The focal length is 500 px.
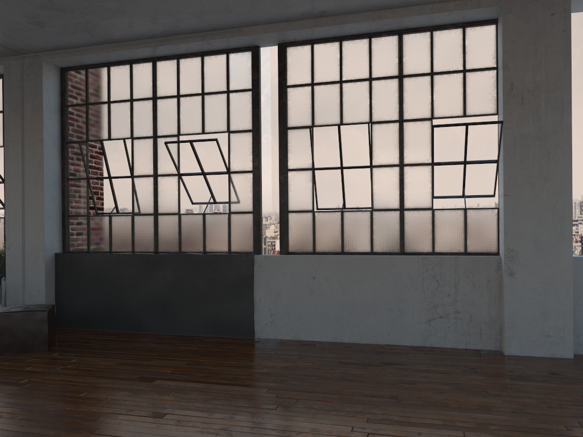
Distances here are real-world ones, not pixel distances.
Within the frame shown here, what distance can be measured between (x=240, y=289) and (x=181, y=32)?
9.22 feet

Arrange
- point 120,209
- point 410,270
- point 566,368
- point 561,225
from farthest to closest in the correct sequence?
point 120,209
point 410,270
point 561,225
point 566,368

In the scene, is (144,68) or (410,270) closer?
(410,270)

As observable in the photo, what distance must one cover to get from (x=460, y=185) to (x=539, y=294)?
1.33 m

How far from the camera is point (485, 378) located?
3.89 m

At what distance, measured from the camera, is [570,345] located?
4438 millimetres

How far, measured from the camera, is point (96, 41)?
18.3 ft

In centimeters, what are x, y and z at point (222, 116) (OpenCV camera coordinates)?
(-77, -130, 565)

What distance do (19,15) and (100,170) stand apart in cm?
182

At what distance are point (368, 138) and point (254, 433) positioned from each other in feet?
10.6

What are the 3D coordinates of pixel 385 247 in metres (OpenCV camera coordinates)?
(0.96, 0.15, 5.18)

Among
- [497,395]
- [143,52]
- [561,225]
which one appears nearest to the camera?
[497,395]

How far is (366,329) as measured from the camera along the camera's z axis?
5.09m

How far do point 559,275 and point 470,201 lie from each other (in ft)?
70.4

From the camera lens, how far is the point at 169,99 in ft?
19.1

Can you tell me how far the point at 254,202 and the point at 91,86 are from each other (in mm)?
2541

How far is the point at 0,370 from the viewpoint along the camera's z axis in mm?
4210

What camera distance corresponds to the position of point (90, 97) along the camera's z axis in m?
6.11

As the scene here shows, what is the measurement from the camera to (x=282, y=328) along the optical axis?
5.33 m

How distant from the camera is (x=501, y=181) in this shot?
4716 mm

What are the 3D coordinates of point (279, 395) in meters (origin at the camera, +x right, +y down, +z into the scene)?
(-0.08, 1.13, 3.50)

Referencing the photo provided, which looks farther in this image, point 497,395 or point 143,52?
point 143,52

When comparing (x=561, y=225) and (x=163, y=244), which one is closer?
(x=561, y=225)
